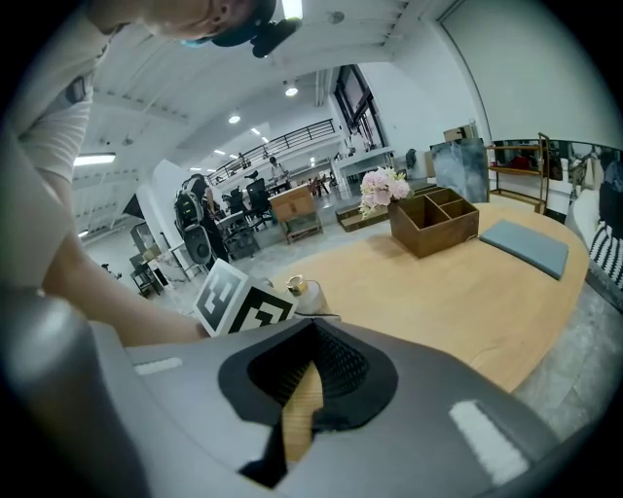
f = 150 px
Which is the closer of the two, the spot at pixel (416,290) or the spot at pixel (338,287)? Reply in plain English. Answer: Between the spot at pixel (416,290) and the spot at pixel (338,287), the one that comes first in depth is the spot at pixel (416,290).
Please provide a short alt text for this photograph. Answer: A fisheye view from a gripper shows a round-edged wooden table with several objects on it in a large, bright workspace.
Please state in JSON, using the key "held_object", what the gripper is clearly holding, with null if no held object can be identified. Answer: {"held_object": null}
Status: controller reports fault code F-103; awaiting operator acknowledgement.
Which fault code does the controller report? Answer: The controller reports fault code F-103.
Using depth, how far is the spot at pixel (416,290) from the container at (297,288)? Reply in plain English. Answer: The container at (297,288) lies at a distance from the spot at pixel (416,290) of about 0.207 m.
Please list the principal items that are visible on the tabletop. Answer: Compartmented wooden box, pink flowers, flat grey-blue object, small bottle-like object
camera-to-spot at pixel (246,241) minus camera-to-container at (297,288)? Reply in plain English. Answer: The depth gap between the container at (297,288) and the farther spot at pixel (246,241) is 2.239 m.
